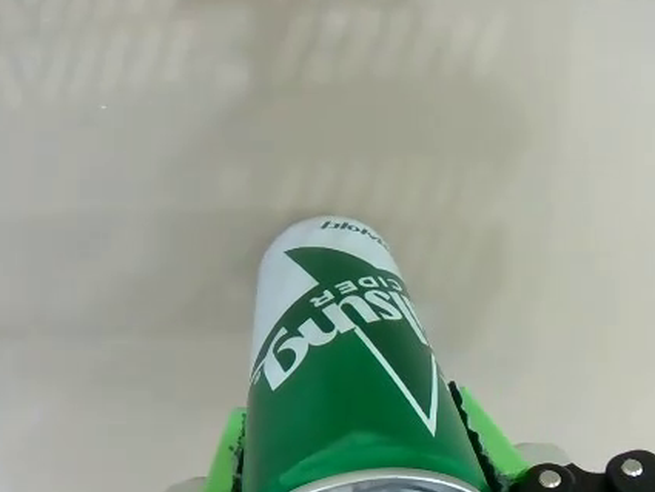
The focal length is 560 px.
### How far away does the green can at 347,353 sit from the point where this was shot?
approx. 12.5cm

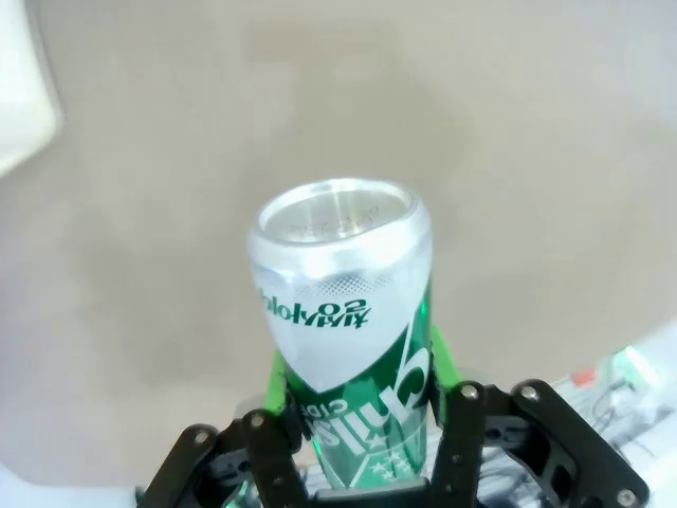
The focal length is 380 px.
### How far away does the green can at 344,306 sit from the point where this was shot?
approx. 9.6cm

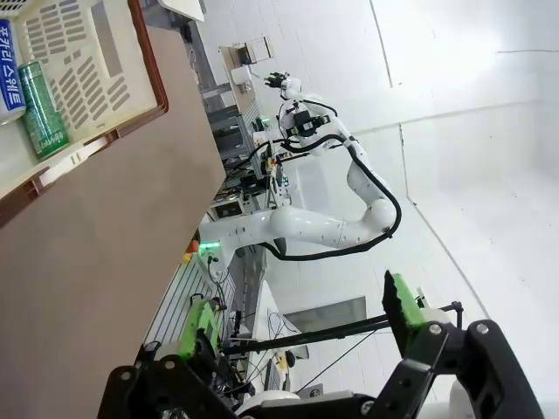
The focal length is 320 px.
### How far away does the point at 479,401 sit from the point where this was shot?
approx. 7.5cm

